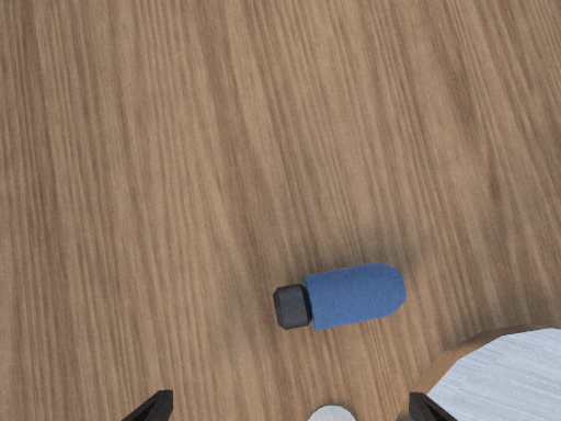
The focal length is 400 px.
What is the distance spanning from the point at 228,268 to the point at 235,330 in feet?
0.09

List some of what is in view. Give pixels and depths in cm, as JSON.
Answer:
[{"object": "plug", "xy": [341, 297], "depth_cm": 15.0}]

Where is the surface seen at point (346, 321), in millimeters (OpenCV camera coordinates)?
(26, 43, 154)

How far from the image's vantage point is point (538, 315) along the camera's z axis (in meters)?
0.17

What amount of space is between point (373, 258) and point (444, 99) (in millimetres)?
82

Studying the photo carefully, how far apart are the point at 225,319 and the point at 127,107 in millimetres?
105

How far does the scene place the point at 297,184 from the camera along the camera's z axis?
0.18 m

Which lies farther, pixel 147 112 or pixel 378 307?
pixel 147 112

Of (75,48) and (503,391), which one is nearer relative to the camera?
(503,391)

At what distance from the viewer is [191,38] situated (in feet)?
0.62

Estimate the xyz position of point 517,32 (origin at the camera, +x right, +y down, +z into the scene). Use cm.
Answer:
(11.5, -8.6, 19.4)

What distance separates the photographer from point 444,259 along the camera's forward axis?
0.18 metres

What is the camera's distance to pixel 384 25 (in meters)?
0.19

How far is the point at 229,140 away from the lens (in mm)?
182

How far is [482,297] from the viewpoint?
6.83 inches

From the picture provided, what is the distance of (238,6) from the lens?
7.57 inches

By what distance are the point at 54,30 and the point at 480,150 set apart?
0.21 meters
